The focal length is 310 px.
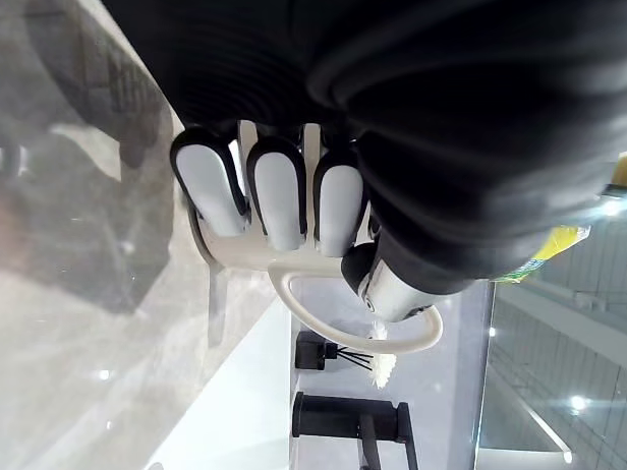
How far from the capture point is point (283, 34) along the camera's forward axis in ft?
0.19

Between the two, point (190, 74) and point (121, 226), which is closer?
point (190, 74)

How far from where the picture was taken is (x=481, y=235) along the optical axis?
0.06 meters

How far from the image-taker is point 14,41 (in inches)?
2.82

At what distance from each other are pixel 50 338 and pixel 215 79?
3.23 inches

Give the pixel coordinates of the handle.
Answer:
[424, 339]

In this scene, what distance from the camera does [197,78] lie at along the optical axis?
3.02 inches

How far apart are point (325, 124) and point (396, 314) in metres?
0.07

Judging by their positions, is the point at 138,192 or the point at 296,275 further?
the point at 296,275

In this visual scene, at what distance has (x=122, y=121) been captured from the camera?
0.343ft

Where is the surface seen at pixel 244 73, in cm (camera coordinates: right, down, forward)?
(-1.6, -3.7, 7.4)

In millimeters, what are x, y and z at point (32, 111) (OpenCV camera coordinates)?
(-67, -30, 77)

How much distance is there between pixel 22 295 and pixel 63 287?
0.036 feet

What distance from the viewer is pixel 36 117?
7.8 cm

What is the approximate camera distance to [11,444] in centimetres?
7.7

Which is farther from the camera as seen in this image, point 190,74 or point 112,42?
point 112,42

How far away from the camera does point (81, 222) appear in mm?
94

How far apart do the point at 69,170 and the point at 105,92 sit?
0.03 meters
